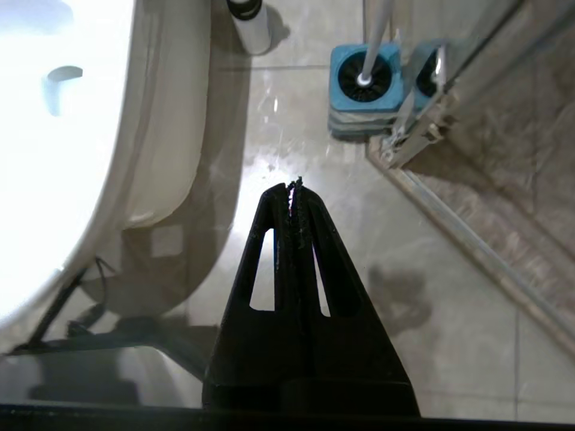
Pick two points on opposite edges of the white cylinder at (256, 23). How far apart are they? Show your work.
True size ≈ 6.1 cm
Endpoints: (236, 30), (269, 19)
Size in the image = √((269 − 236)² + (30 − 19)²) = 35 px
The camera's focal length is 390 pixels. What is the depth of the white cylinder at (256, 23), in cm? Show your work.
Depth = focal length × true size ÷ size in the image = 390 × 6.1 ÷ 35 = 68.0 cm
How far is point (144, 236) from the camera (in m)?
0.79
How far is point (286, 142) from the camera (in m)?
0.75
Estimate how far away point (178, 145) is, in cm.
71.8
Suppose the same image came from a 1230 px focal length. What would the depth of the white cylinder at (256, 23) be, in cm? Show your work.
Depth = focal length × true size ÷ size in the image = 1230 × 6.1 ÷ 35 = 214.4 cm
